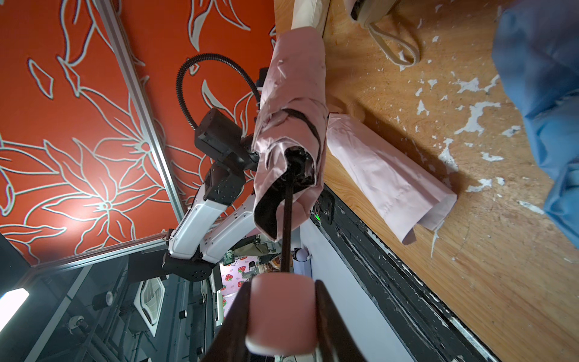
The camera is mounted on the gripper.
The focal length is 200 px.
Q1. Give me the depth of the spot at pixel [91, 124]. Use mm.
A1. 590 millimeters.

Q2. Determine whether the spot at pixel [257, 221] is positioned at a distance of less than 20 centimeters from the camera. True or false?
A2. True.

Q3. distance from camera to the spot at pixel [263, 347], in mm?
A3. 66 millimeters.

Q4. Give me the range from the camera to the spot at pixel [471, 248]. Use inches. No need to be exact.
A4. 8 inches.

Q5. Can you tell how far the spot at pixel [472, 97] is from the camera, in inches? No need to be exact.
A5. 7 inches.

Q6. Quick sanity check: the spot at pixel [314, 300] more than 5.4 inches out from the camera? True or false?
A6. False.

